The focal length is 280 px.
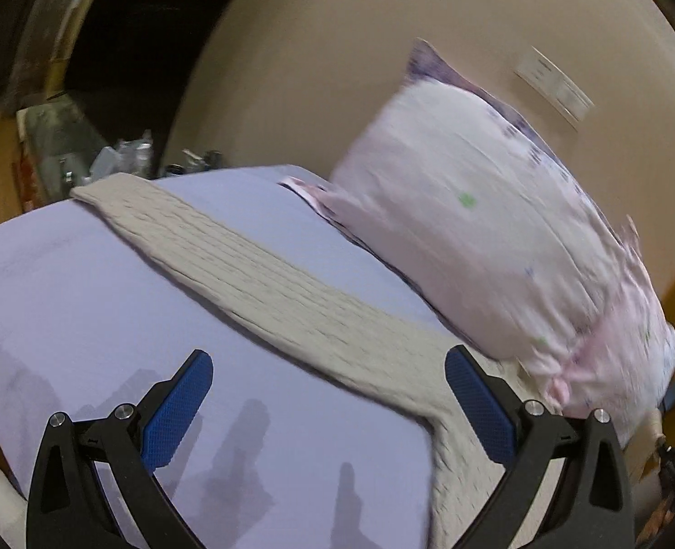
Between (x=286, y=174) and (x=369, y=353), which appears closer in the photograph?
(x=369, y=353)

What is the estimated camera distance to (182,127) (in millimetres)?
690

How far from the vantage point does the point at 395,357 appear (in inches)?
9.87

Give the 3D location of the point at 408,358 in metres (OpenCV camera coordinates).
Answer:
(0.070, 0.082, 0.262)

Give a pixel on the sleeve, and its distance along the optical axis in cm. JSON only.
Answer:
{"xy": [285, 288], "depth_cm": 23.8}

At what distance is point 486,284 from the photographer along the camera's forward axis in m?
0.356

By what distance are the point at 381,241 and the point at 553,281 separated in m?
0.285

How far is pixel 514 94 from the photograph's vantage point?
0.389 metres

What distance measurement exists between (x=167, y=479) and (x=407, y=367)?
21.7cm

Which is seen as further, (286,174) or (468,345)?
(286,174)

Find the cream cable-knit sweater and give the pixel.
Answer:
(456, 448)

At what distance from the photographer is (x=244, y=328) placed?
194mm

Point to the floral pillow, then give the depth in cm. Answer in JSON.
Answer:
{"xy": [481, 229], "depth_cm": 34.9}

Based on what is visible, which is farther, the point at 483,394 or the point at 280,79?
the point at 280,79

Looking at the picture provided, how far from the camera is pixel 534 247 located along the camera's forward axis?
0.341m

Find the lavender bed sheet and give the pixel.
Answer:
(71,302)

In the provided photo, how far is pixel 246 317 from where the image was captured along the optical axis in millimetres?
190

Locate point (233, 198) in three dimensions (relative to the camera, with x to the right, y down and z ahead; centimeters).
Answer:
(-12.6, -9.2, 31.8)

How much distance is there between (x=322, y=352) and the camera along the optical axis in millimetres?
206

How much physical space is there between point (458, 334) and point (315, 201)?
0.292 m

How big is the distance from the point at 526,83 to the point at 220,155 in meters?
0.767
